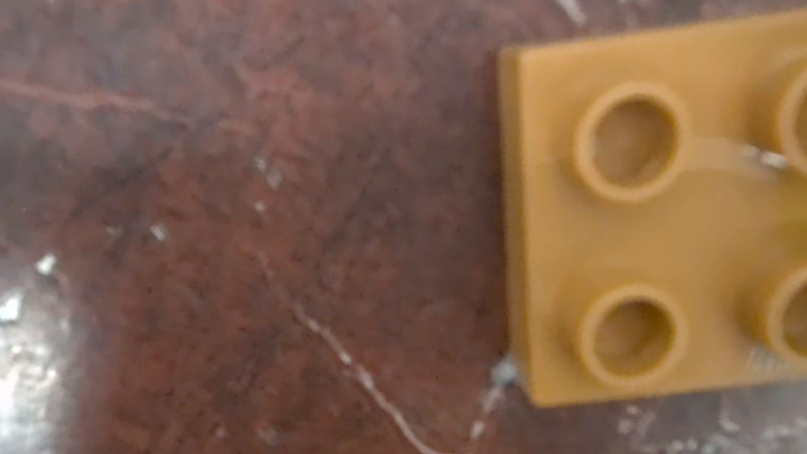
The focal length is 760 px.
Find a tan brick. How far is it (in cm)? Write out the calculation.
Position in the image: (705, 202)
Opposite edges: (698, 23), (739, 385)
Size in pixels = sqrt((739 - 698)^2 + (385 - 23)^2) = 364 px
Real size ≈ 3.1 cm
Distance from the camera = focal length * real size / size in pixels = 760 * 3.1 / 364 = 6.5 cm
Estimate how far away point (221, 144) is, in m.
0.077
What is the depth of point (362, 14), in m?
0.073
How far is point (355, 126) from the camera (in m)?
0.076
